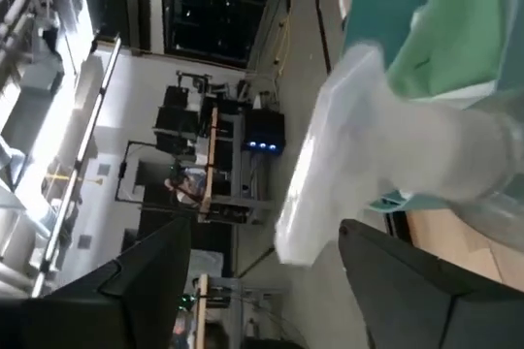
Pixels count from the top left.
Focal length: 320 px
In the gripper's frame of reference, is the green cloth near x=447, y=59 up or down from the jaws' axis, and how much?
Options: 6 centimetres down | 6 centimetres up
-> 6 centimetres up
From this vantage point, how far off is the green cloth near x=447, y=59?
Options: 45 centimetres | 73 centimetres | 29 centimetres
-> 29 centimetres
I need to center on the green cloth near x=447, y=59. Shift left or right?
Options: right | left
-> right
